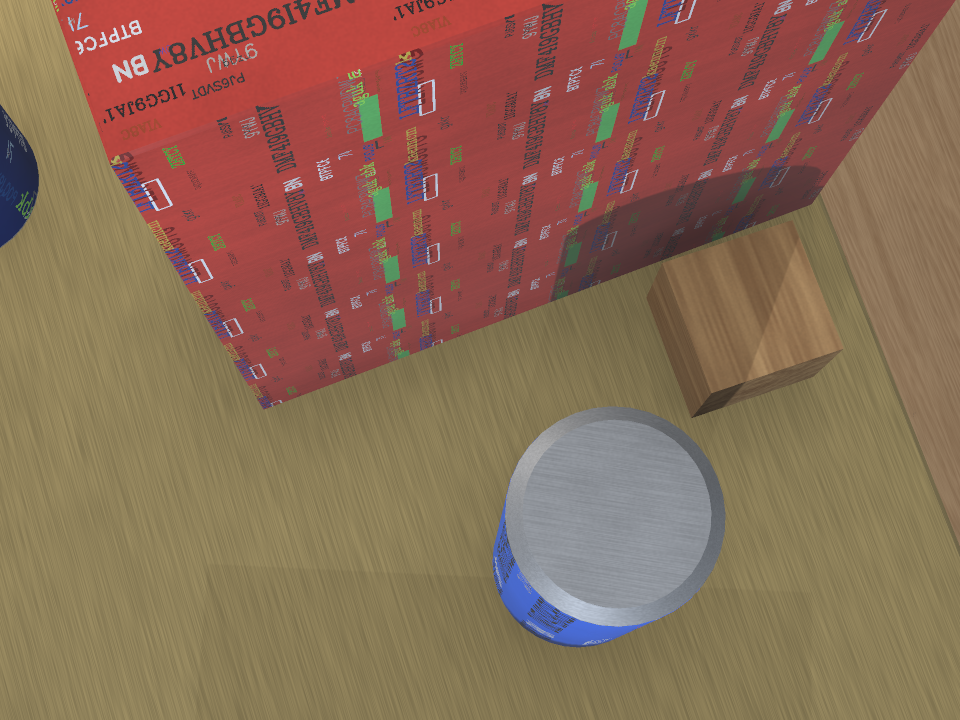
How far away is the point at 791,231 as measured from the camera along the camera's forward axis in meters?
0.498

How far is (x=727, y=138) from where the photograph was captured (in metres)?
0.428

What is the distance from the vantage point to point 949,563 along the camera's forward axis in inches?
20.49

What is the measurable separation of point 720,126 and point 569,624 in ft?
0.432

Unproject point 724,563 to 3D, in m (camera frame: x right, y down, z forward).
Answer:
(0.078, 0.065, 0.519)

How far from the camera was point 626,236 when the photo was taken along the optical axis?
48.9cm

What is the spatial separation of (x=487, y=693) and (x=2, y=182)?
8.59 inches

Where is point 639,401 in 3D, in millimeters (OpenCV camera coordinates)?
(52, 13, 530)

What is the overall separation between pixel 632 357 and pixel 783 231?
0.221 ft

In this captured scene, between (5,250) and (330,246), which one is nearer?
(330,246)

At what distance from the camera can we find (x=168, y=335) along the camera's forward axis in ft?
1.746

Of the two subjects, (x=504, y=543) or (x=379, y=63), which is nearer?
(x=379, y=63)

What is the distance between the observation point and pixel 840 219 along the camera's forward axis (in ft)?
4.666

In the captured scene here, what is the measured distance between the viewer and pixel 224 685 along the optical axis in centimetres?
50.9

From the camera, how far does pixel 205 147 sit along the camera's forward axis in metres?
0.300

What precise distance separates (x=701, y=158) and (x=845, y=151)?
2.94 inches
